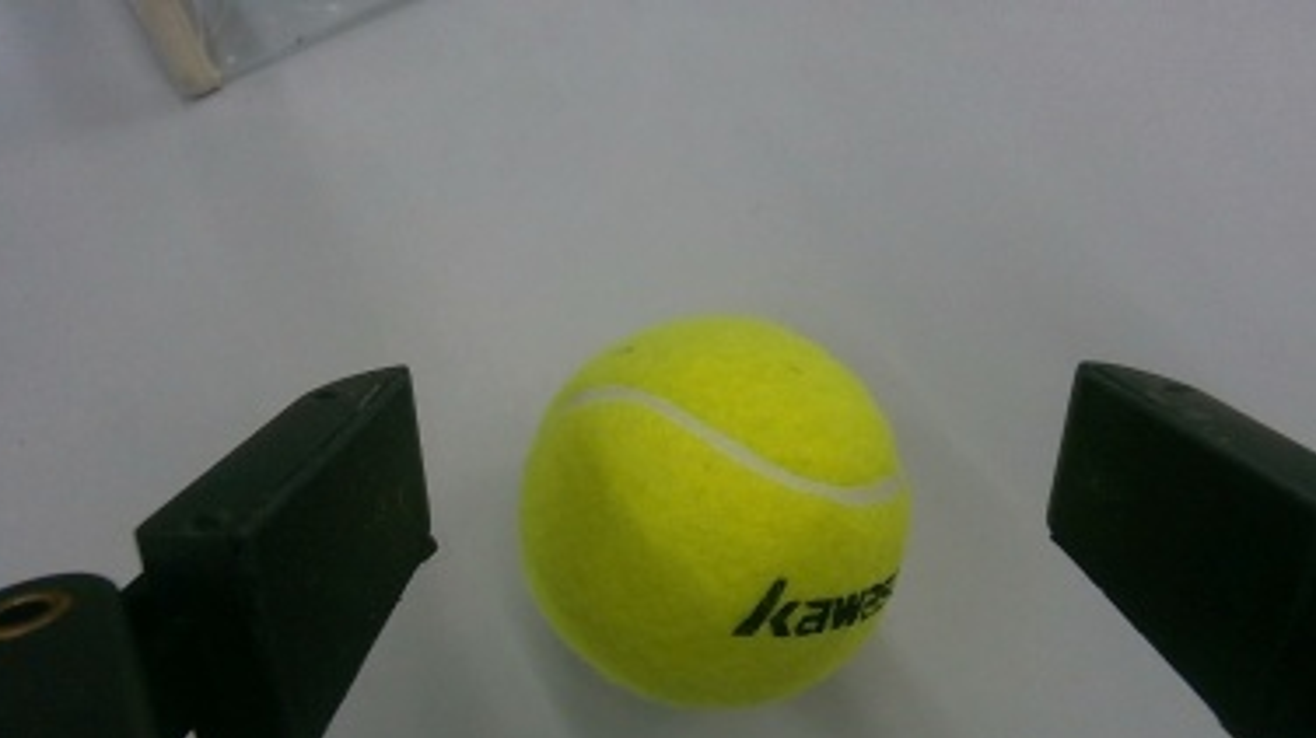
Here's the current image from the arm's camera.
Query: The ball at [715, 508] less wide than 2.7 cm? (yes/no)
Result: No
